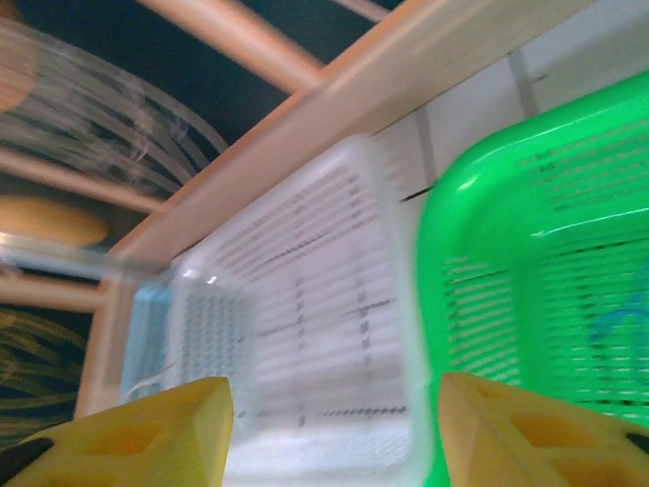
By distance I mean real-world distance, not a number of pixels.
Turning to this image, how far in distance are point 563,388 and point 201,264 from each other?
16.09 inches

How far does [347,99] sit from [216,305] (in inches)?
12.04

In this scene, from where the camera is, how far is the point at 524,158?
0.24 meters

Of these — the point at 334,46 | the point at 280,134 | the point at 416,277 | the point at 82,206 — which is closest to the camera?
the point at 416,277

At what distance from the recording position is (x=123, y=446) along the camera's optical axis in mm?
72

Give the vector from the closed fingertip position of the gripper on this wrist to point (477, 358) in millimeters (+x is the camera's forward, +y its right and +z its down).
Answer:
(166, 97, 38)

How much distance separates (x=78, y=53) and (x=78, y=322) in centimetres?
55.6

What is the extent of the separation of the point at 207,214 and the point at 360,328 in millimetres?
345

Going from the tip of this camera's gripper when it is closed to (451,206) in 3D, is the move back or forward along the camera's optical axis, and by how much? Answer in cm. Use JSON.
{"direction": "forward", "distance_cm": 17.2}

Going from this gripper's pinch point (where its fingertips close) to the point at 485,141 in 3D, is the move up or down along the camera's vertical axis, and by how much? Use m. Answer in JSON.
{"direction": "up", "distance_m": 0.100}

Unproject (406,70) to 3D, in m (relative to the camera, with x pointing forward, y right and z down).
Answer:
(0.375, 0.077, -0.167)

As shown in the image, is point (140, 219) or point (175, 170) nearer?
point (175, 170)

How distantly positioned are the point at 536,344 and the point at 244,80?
13.38 inches

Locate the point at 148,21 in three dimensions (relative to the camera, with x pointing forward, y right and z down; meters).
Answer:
(0.324, -0.144, -0.185)

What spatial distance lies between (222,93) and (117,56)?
0.317 ft

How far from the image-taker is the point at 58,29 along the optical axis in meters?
0.33

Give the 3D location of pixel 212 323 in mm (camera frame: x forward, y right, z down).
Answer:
(518, -145, 98)

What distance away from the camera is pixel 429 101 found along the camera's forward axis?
412mm

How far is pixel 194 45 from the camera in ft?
1.14

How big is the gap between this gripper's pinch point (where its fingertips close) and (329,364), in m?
0.35

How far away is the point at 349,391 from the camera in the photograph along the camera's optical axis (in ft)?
1.32

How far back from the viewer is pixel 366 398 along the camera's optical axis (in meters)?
0.39

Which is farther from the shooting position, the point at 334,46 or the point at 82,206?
the point at 82,206

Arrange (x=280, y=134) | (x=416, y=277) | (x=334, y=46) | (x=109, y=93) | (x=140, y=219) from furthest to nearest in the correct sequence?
(x=140, y=219), (x=280, y=134), (x=109, y=93), (x=334, y=46), (x=416, y=277)

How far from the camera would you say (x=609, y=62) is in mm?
299

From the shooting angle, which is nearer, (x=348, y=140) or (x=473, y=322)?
(x=473, y=322)

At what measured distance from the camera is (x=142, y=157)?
0.50m
